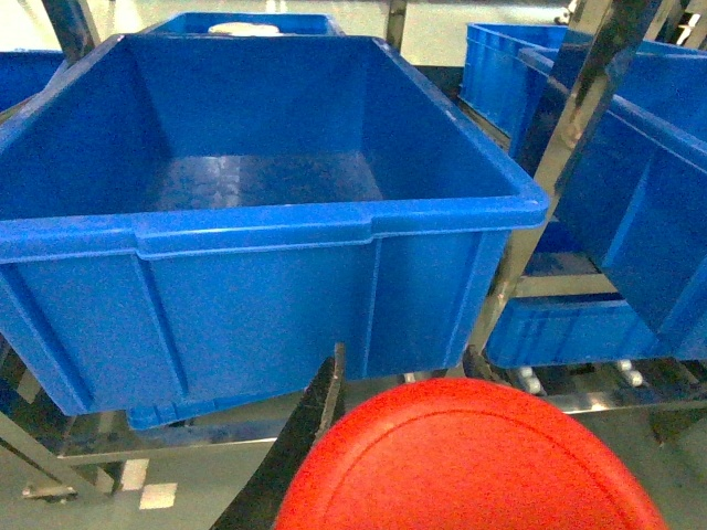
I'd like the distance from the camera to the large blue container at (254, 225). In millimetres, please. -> 232
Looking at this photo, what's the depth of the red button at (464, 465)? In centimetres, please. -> 7.0
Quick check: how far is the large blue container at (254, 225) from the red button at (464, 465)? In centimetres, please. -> 18.7
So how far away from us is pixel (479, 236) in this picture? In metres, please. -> 0.276
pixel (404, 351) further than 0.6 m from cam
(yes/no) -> No
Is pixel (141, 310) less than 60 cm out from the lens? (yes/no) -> Yes
